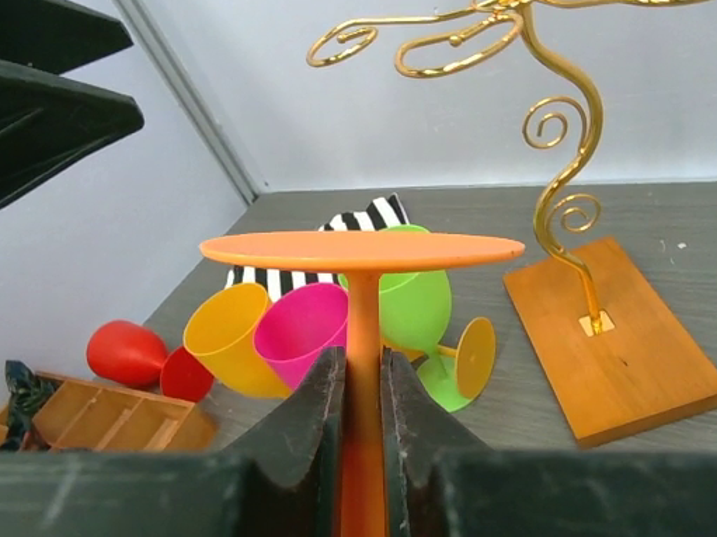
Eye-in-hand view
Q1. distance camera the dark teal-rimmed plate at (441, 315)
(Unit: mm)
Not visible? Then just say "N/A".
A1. N/A

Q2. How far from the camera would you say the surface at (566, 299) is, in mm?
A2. about 526 millimeters

